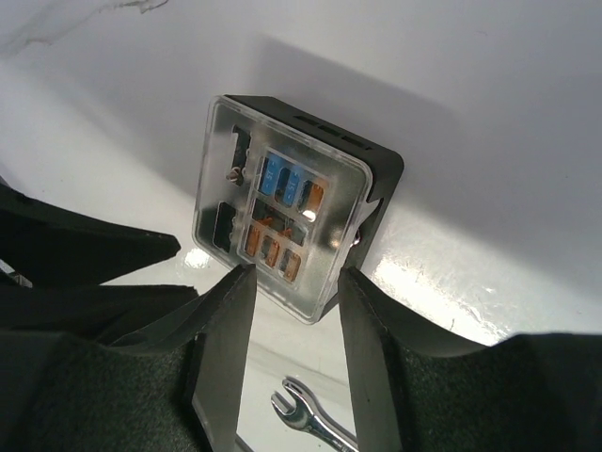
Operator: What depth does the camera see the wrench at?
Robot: The wrench sits 24.4 cm from the camera.
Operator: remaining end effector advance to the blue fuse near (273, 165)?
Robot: The remaining forward travel before the fingers are even with the blue fuse near (273, 165) is 4.6 cm.
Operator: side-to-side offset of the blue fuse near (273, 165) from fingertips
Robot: The TCP must translate sideways to align with the blue fuse near (273, 165), by 0.8 cm to the left.
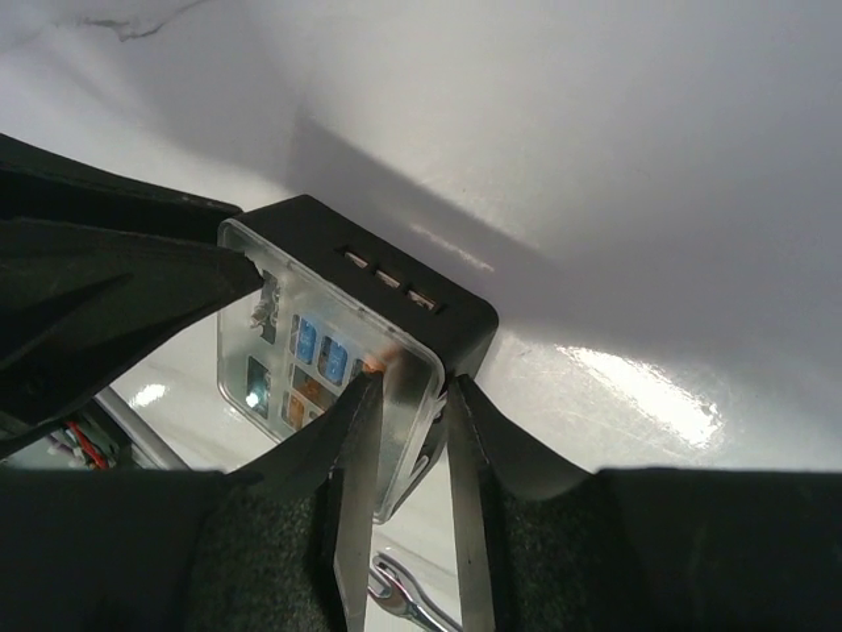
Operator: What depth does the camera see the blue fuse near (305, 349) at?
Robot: The blue fuse near (305, 349) sits 16.4 cm from the camera.
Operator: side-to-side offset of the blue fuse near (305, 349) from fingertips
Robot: The TCP must translate sideways to align with the blue fuse near (305, 349), by 3.2 cm to the left.
